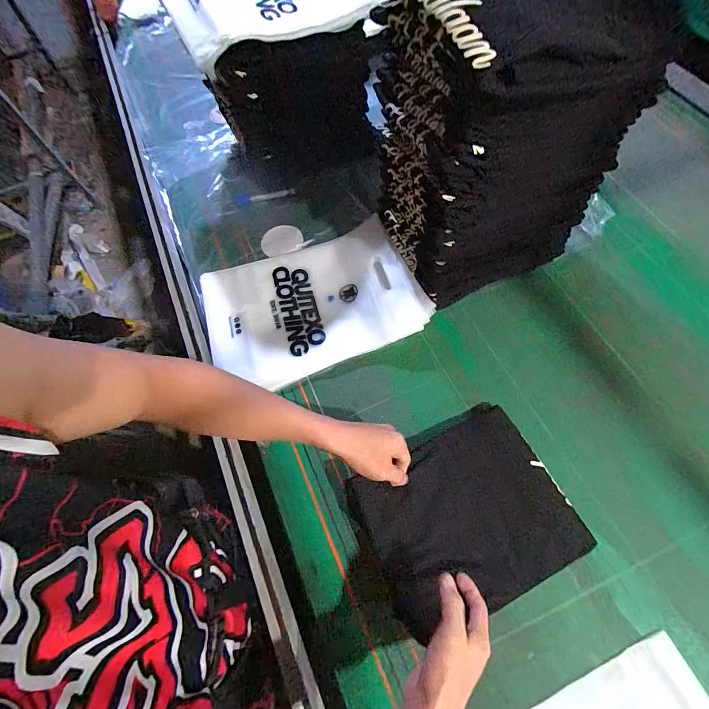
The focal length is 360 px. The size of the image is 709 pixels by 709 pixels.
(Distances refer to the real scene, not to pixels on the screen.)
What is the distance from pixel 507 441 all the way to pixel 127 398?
0.490 metres

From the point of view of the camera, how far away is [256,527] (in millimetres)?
556

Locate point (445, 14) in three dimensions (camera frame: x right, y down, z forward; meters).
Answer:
(0.077, -0.287, 0.307)

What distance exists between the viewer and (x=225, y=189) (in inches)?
32.86

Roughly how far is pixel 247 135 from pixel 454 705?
96.3cm

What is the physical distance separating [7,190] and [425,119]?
259.2 cm

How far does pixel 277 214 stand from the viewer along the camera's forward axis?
79.9cm

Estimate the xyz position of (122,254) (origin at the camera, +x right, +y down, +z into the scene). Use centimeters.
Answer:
(-138.8, -59.6, 217.4)

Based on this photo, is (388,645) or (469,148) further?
(388,645)

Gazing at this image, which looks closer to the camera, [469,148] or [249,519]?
[469,148]

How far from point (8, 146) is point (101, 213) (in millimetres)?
467

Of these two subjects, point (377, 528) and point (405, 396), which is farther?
point (405, 396)

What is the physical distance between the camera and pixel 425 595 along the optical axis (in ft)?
1.552

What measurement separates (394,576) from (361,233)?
0.584m

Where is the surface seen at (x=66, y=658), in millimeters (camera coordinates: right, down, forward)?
(-179, 189, 226)

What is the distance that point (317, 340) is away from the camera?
647mm

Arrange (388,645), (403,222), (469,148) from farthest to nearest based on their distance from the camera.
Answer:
(403,222) > (388,645) > (469,148)

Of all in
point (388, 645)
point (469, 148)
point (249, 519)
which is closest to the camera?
point (469, 148)

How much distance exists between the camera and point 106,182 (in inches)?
90.80

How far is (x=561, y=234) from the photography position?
24.49 inches

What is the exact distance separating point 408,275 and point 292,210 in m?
0.348

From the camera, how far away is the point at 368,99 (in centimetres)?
81.3

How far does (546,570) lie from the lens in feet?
1.537
